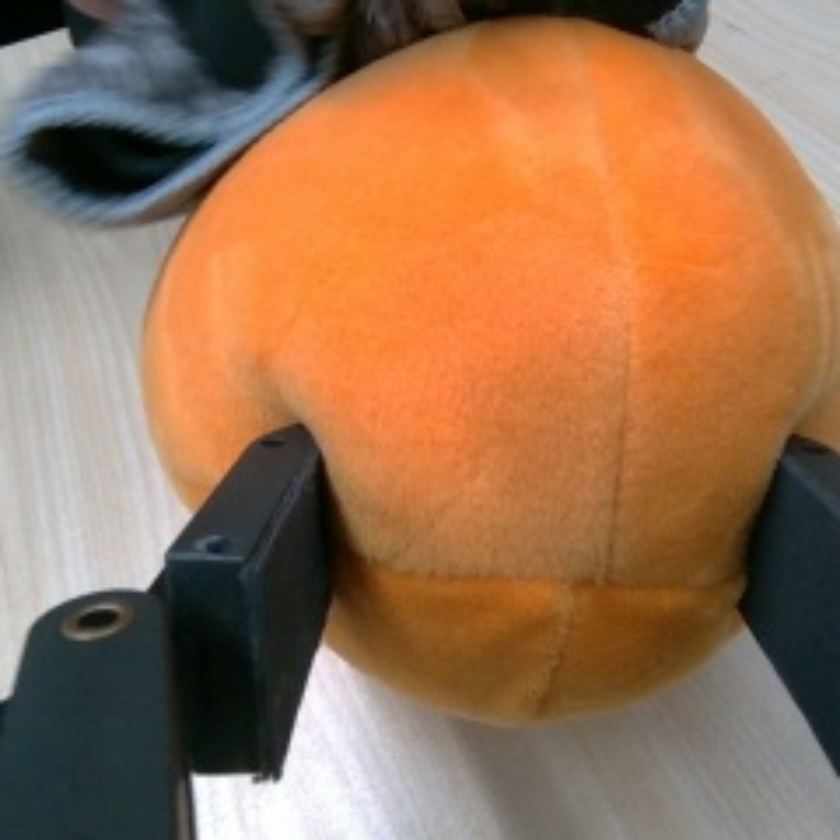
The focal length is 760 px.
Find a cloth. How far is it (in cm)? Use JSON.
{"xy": [152, 120], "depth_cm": 11.7}
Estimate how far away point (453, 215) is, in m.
0.081
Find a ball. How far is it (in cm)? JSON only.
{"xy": [523, 299], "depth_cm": 7.7}
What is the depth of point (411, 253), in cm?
8.1
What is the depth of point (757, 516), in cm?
8.8
